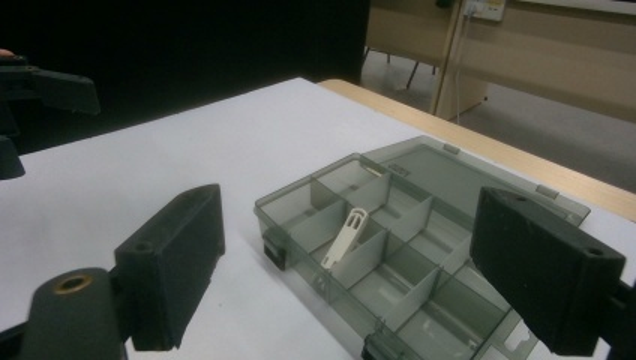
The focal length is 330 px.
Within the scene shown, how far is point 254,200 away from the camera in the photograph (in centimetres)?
35.1

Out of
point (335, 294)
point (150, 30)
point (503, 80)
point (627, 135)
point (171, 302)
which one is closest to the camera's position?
point (171, 302)

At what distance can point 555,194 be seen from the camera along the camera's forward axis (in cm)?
34.0

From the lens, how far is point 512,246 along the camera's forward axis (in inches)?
2.78

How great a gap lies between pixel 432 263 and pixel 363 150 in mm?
223

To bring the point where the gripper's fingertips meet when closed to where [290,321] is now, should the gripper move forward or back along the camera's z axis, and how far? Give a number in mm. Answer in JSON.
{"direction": "forward", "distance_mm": 127}

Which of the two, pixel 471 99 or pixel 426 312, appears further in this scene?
pixel 471 99

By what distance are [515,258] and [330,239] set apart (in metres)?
0.235

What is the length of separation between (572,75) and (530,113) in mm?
783

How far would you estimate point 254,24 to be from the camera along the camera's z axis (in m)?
0.906

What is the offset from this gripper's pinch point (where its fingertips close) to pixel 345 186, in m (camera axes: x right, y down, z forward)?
(0.022, 0.001, 0.247)

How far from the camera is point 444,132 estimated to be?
0.511 metres

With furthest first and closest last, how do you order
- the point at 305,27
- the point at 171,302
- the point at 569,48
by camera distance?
the point at 569,48
the point at 305,27
the point at 171,302

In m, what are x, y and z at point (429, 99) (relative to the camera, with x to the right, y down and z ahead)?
(0.769, -0.548, 2.229)

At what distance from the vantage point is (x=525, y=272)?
6.7cm

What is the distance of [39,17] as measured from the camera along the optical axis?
57.6 cm

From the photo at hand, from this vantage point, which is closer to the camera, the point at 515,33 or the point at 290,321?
the point at 290,321

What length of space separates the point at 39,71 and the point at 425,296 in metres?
0.315

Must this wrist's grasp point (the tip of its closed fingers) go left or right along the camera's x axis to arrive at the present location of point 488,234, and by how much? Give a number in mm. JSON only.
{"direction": "right", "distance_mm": 32}

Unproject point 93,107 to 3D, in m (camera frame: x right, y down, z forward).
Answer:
(-0.162, -0.053, 0.235)

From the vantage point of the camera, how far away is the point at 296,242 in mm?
246

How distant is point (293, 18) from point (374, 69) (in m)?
1.823

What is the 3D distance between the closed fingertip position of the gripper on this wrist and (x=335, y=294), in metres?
0.136

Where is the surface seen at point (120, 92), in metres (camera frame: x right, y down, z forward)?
(-0.433, -0.193, 0.713)

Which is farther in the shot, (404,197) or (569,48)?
(569,48)

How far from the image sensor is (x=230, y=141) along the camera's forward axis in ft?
1.467

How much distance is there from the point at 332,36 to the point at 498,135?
117.0 cm
